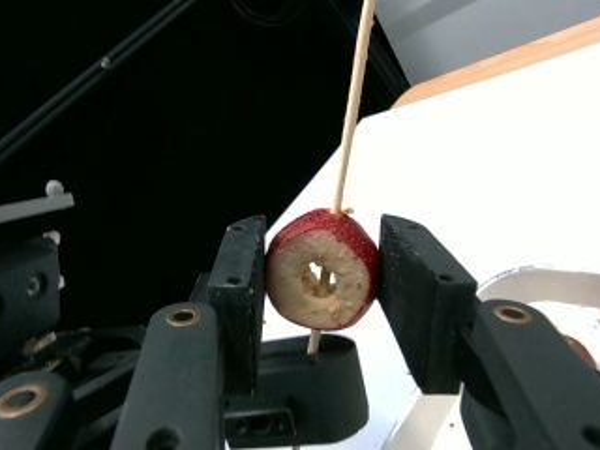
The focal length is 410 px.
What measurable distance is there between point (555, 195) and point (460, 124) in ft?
0.533

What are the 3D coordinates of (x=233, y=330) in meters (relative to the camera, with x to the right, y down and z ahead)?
(-0.012, 0.018, 0.070)

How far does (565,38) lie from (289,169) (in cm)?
116.1

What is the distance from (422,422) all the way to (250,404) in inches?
4.32

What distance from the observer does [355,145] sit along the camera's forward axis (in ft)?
1.771

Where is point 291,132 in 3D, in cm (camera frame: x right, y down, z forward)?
(-3.3, -34.6, 152.1)

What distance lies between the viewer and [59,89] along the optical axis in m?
1.161

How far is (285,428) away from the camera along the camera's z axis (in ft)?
0.348

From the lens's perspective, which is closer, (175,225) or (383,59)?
(175,225)

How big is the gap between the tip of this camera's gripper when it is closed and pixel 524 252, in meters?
0.166

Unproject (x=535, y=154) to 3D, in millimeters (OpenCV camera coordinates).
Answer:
(162, -48, 283)

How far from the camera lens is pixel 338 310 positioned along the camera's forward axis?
8.4 cm

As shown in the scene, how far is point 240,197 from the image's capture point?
4.756ft

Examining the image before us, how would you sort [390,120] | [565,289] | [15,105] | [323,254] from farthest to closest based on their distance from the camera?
[15,105] → [390,120] → [565,289] → [323,254]

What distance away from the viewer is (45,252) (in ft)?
0.443

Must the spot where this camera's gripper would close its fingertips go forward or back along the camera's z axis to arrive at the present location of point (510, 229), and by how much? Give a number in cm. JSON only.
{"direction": "forward", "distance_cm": 13.5}

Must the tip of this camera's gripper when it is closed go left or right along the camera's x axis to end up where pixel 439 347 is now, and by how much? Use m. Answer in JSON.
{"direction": "right", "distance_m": 0.019}

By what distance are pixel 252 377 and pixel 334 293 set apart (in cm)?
2.4

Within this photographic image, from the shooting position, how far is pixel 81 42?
117.8cm

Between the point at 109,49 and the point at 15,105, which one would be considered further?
the point at 109,49

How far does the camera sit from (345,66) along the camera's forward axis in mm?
1579

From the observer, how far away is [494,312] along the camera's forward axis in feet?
0.228

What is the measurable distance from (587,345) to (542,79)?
26.2 cm

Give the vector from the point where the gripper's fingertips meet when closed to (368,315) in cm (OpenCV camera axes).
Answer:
(4.0, 5.5, 16.3)

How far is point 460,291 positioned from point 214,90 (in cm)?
142.6

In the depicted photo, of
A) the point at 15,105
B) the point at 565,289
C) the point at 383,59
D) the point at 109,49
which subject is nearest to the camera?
the point at 565,289

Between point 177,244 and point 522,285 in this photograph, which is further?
point 177,244
